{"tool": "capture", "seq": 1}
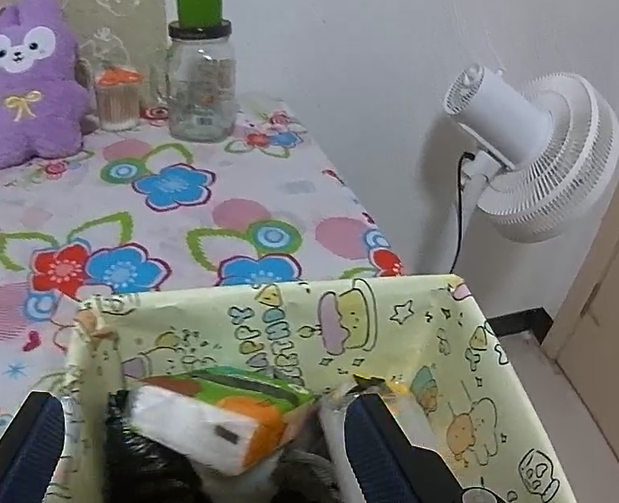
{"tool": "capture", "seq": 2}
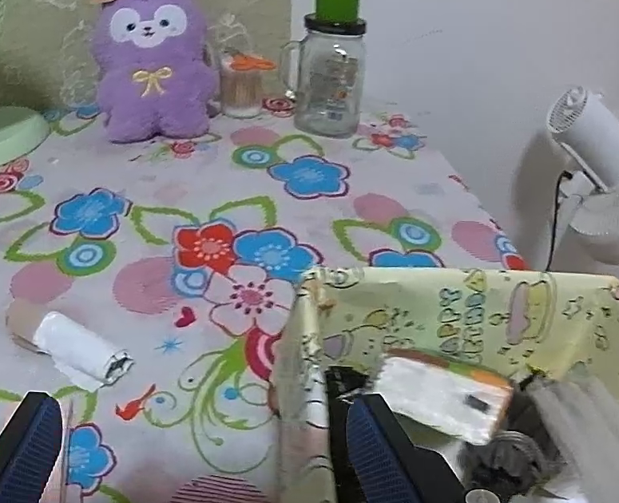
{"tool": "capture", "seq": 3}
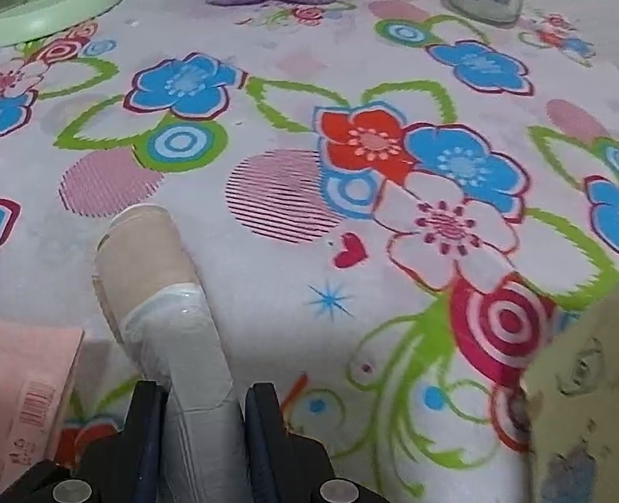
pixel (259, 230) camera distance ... 21.0 cm
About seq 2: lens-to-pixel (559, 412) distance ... 18.1 cm
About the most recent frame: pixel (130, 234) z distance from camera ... 13.8 cm
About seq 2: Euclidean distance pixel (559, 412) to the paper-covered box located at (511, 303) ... 7.5 cm
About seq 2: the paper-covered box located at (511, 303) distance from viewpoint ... 24.6 cm
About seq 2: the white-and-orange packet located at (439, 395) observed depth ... 17.8 cm
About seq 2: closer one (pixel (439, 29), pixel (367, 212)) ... pixel (367, 212)
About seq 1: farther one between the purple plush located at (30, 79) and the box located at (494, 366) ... the purple plush
